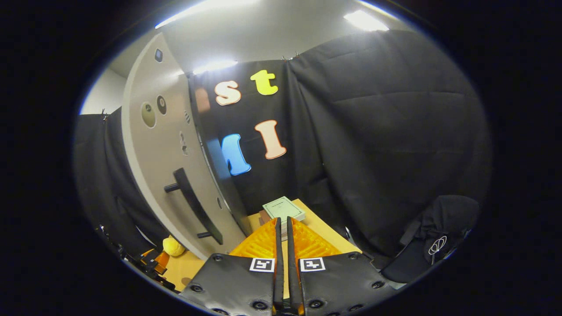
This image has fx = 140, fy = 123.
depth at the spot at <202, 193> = 0.132 m.
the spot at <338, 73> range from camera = 0.322 m.
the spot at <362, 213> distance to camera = 0.374 m.
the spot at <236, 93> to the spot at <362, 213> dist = 0.628 m.
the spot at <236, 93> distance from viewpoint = 0.421 m.
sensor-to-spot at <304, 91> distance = 0.440 m.
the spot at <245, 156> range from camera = 0.450 m.
